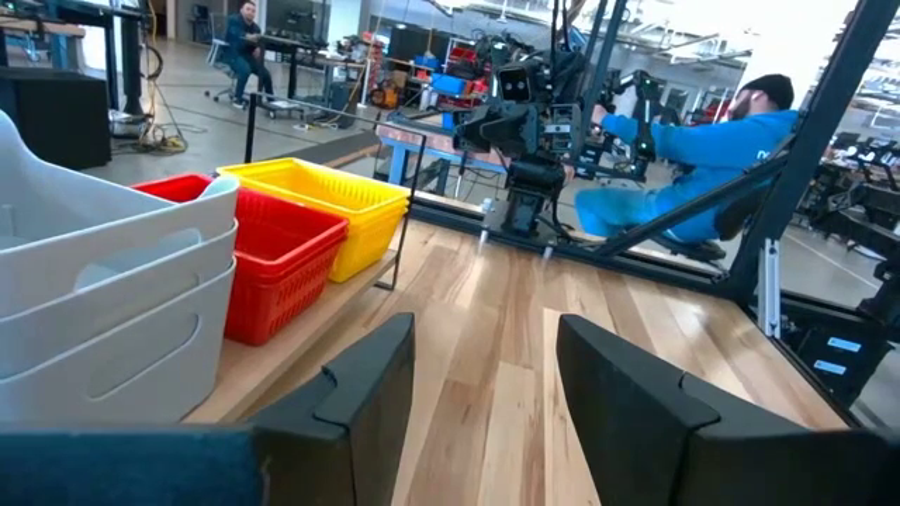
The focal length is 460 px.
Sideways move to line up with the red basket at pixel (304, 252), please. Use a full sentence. Measured sideways from the fingers, the position of the red basket at pixel (304, 252) is 12.0 centimeters left.
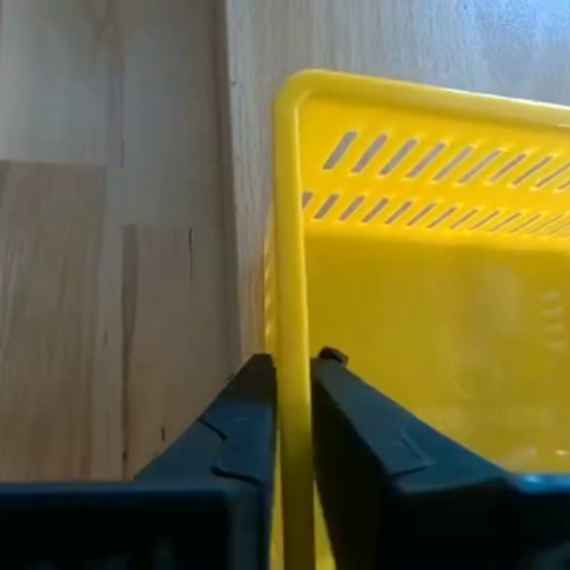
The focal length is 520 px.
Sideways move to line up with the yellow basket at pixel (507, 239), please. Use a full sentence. Measured sideways from the fingers, the position of the yellow basket at pixel (507, 239) is 8.0 centimeters right.
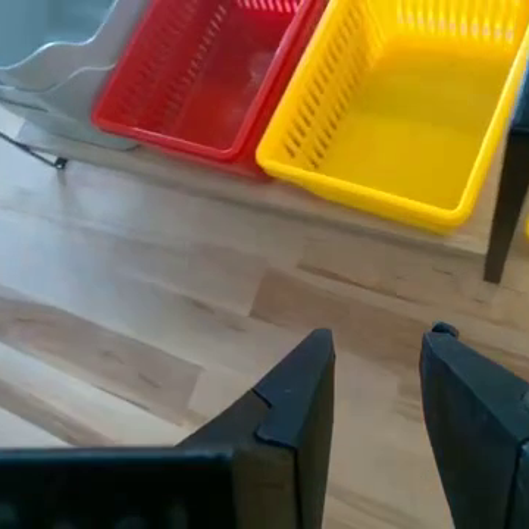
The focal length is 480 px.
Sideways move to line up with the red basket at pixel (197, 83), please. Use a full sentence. Measured sideways from the fingers, the position of the red basket at pixel (197, 83) is 11.4 centimeters left.
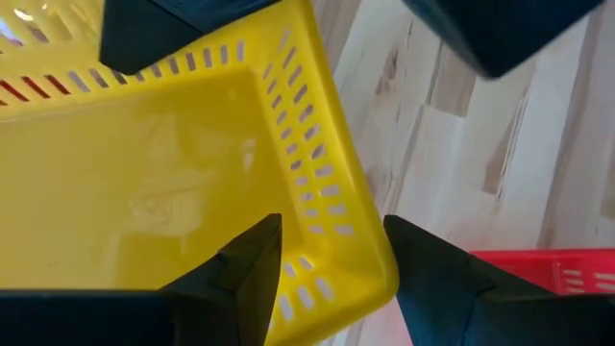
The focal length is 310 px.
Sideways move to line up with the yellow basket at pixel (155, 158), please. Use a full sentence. Measured sideways from the fingers, the position of the yellow basket at pixel (155, 158) is 11.1 centimeters left.
